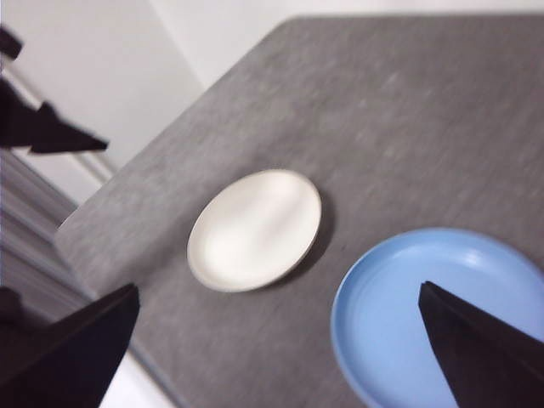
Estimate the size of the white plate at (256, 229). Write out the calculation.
Actual span ≈ 20.0 cm
Edges: (202, 283), (307, 179)
Span in pixels = √((307 - 202)² + (283 - 179)²) = 148 px
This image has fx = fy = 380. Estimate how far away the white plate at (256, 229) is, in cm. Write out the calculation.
Depth = focal length × actual span / span in pixels = 380 × 20.0 / 148 = 51.4 cm
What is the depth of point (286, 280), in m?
0.477
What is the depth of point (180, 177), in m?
0.711
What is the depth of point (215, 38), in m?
1.274
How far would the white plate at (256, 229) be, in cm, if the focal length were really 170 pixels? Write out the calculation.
Depth = focal length × actual span / span in pixels = 170 × 20.0 / 148 = 23.0 cm
